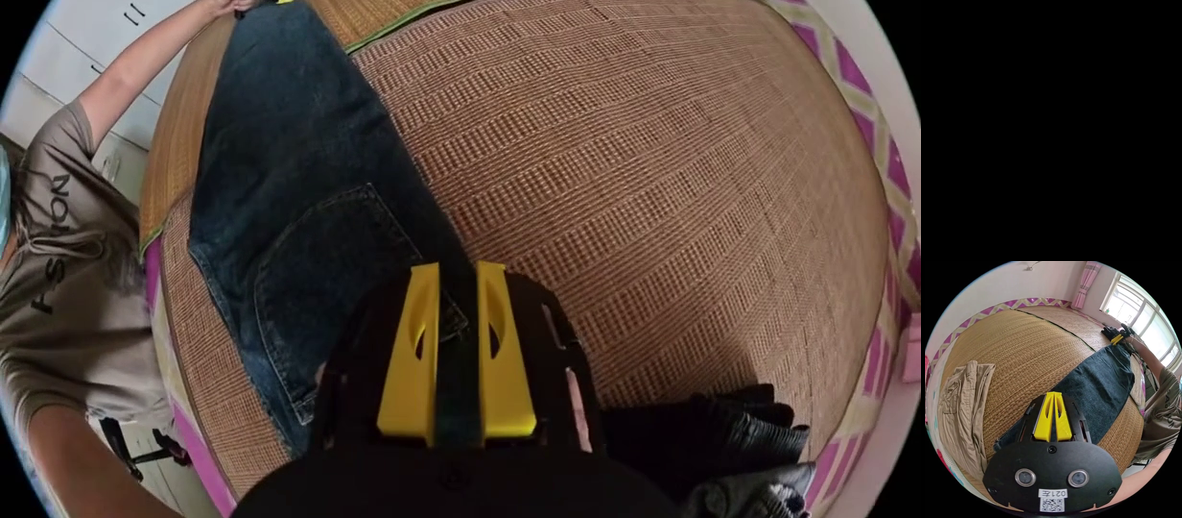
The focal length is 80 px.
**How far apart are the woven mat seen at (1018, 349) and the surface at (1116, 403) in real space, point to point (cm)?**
68 cm

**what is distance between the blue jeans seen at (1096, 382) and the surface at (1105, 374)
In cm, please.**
14 cm

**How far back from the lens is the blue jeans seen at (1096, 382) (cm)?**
38 cm

